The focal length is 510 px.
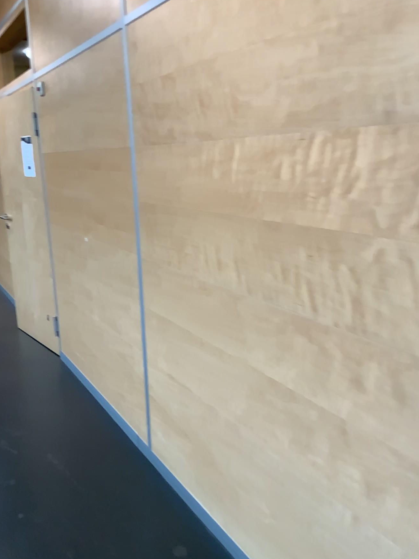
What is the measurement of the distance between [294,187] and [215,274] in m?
0.53

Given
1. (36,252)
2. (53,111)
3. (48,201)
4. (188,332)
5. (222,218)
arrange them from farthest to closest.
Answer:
(36,252) > (48,201) > (53,111) > (188,332) > (222,218)

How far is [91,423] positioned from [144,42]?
208 cm

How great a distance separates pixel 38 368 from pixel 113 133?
2056 millimetres

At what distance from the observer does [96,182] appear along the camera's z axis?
9.01 feet

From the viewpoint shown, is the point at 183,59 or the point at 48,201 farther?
the point at 48,201

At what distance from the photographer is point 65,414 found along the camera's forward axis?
3.09 metres

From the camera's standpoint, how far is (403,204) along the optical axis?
1.09 metres

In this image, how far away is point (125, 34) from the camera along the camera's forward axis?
7.00 feet

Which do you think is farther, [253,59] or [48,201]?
[48,201]

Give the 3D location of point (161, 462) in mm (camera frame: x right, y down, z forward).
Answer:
(-232, 887, 2501)

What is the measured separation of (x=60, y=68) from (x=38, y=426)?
210 centimetres

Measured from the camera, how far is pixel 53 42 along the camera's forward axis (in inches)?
121

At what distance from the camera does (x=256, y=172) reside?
1.52 meters

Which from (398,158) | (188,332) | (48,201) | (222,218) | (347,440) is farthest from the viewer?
(48,201)

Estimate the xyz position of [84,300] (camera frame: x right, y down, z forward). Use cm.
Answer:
(-80, 13, 325)

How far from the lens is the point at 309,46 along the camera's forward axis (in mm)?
1249

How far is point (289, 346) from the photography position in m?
1.51

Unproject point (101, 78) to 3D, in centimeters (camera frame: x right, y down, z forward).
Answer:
(-54, -100, 250)

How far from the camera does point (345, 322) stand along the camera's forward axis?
4.24ft

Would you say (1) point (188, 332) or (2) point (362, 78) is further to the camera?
(1) point (188, 332)

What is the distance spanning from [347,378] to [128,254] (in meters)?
1.45

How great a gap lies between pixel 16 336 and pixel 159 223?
2.81 m
